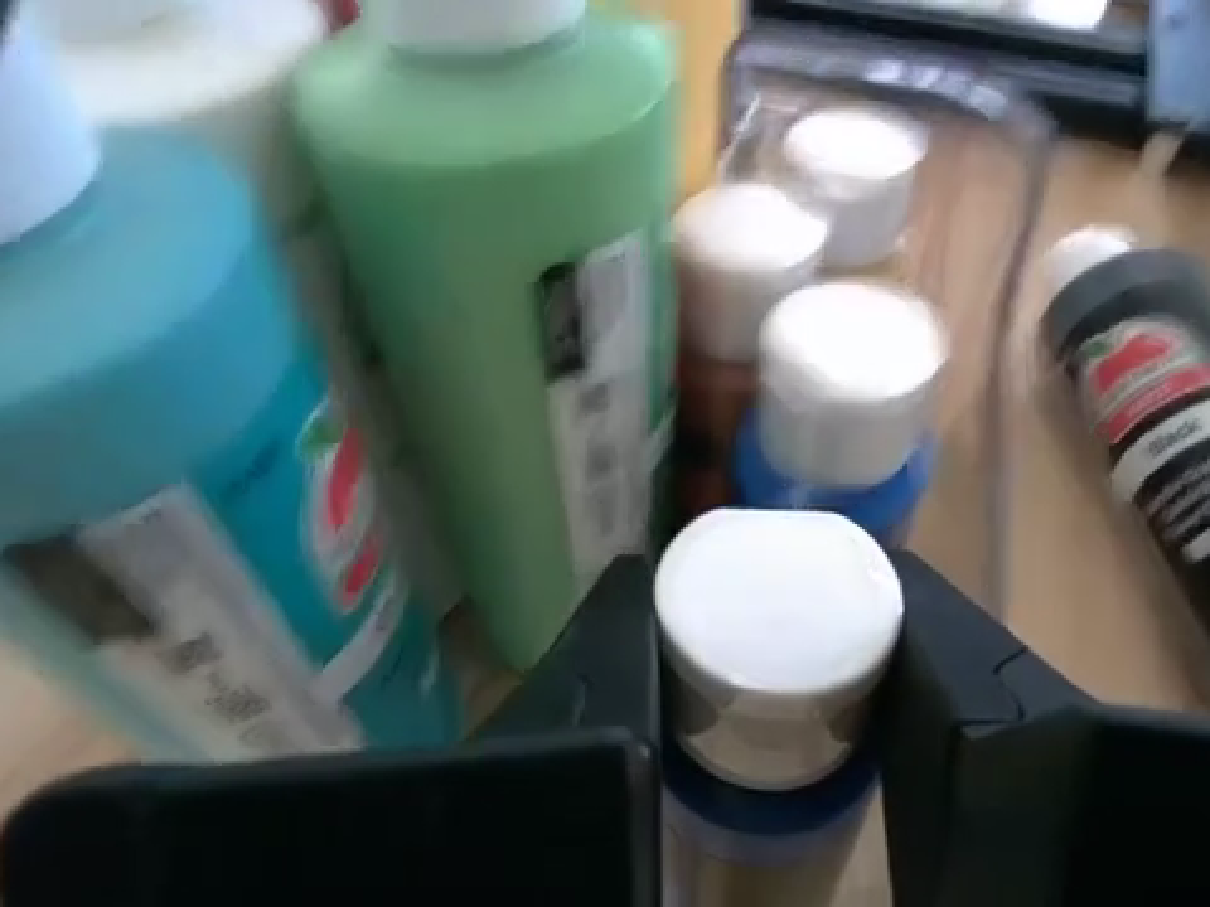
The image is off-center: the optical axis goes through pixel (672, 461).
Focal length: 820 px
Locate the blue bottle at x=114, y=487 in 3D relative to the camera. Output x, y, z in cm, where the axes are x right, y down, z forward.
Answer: (-5.1, 0.2, 7.5)
